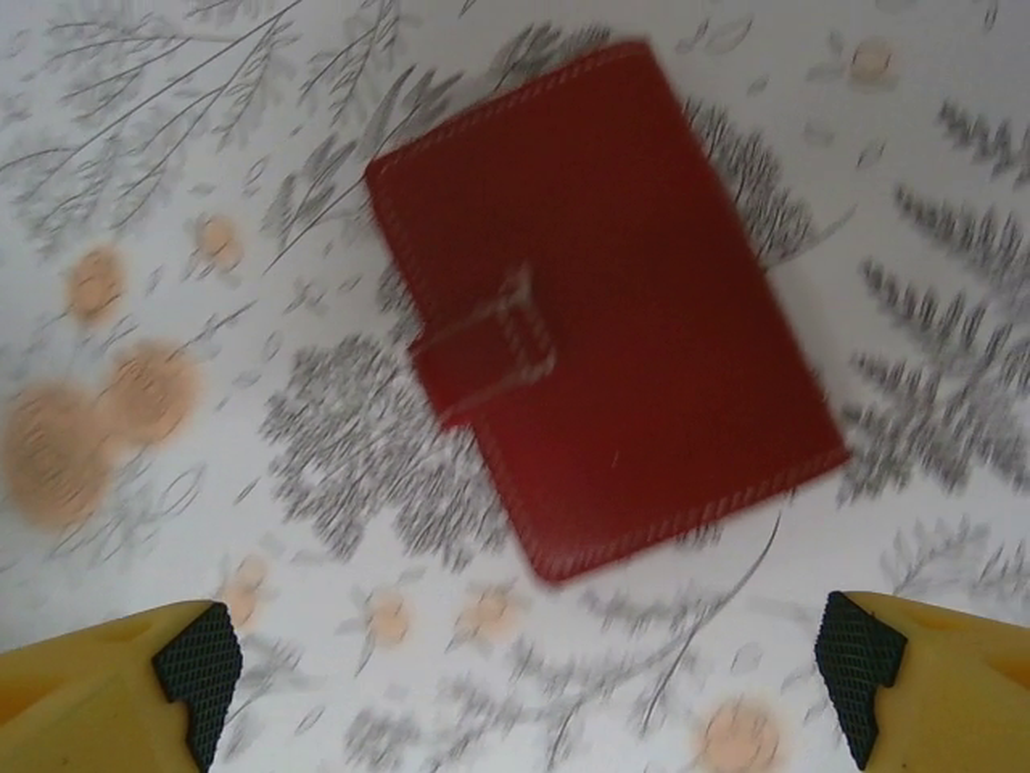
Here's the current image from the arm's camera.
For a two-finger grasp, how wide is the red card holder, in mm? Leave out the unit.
77

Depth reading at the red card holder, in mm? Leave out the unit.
133

